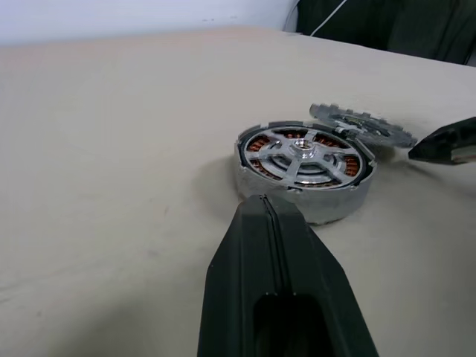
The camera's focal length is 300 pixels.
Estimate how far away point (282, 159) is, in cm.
19.1
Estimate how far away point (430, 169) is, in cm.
22.7
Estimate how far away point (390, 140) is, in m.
0.225
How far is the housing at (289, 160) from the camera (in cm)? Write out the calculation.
True size ~ 8.9 cm
Edges: (237, 139), (367, 191)
Size in pixels = sqrt((367 - 237)**2 + (191 - 139)**2) = 140 px
Depth = focal length * true size / size in pixels = 300 * 8.9 / 140 = 19.1 cm
